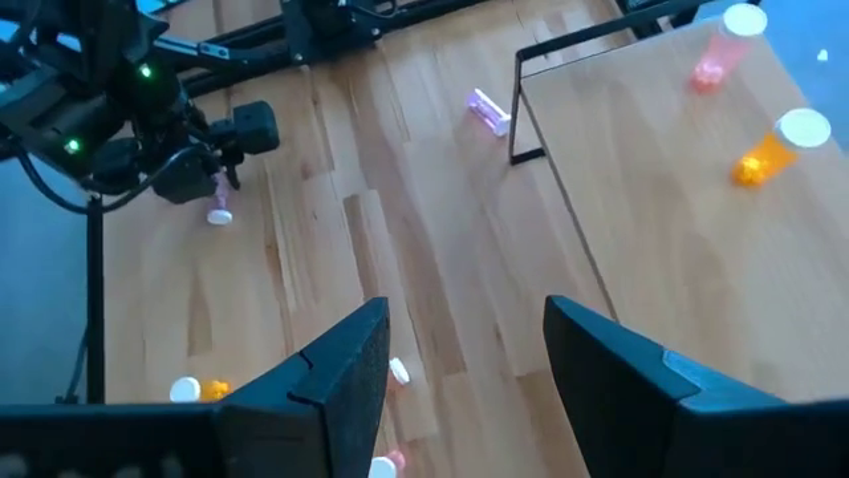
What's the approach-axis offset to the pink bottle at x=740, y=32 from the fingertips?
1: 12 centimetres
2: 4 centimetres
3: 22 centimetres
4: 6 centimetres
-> 3: 22 centimetres
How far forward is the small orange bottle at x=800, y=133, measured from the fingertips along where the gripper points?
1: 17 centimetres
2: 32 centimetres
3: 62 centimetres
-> 1: 17 centimetres
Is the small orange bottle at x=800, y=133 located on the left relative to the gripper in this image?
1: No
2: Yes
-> 1: No
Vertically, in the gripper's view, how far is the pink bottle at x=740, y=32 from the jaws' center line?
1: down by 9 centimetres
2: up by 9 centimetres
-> 2: up by 9 centimetres
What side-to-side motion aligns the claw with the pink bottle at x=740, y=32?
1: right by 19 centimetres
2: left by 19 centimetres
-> 1: right by 19 centimetres
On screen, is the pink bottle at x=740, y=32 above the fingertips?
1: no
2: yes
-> 2: yes
